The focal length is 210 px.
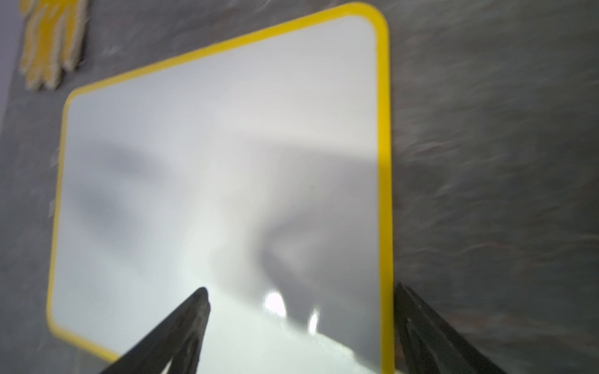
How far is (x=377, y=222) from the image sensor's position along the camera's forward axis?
0.10 metres

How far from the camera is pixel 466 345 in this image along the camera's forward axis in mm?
67

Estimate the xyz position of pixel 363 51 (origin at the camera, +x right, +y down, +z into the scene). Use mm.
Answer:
(33, -64, 110)

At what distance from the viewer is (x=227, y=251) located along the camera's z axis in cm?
13.2

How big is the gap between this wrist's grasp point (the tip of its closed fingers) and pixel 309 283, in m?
0.02

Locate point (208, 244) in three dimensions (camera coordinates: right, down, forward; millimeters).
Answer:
(-61, 38, 137)

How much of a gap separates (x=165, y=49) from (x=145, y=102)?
0.139 feet

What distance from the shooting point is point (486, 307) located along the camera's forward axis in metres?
0.09

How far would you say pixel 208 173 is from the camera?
5.51 inches

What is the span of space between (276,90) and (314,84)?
2.3 cm

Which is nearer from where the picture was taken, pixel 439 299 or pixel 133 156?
pixel 439 299

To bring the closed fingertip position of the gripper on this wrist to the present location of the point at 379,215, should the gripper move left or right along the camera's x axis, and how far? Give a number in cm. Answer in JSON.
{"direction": "right", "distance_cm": 3.8}

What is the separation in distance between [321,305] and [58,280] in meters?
0.26

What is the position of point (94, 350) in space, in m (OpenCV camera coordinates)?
(-0.169, 0.129, 0.172)

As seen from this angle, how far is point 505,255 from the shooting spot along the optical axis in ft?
0.28

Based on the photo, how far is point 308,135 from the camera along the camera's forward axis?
0.12 m

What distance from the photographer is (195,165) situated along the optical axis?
144 mm

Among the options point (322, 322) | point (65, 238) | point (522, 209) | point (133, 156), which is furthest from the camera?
point (65, 238)

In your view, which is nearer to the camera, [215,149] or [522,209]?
[522,209]

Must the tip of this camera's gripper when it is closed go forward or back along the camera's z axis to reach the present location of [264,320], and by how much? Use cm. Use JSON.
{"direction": "forward", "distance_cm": 2.6}

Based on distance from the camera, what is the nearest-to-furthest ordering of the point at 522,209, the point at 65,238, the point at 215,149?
1. the point at 522,209
2. the point at 215,149
3. the point at 65,238

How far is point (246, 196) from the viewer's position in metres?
0.13

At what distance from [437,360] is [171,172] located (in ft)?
0.57

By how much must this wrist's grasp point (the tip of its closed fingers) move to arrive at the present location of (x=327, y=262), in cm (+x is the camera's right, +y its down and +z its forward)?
(1.3, -1.1, 1.6)

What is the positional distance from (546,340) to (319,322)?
3.54 inches

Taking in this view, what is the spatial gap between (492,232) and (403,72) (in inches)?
3.05

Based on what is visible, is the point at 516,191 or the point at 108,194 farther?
the point at 108,194
